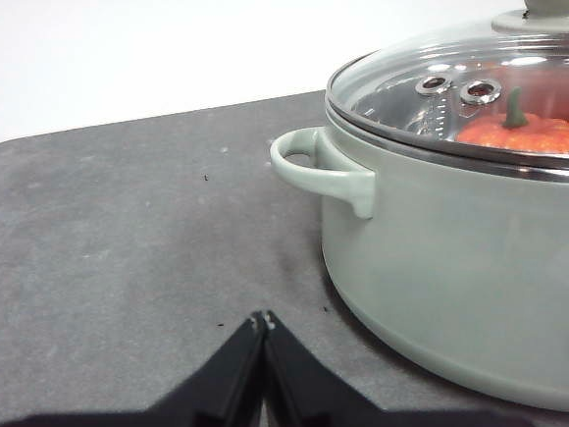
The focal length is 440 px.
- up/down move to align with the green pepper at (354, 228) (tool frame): not found
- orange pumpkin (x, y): (521, 133)
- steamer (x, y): (441, 266)
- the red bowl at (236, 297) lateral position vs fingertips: no red bowl in this image
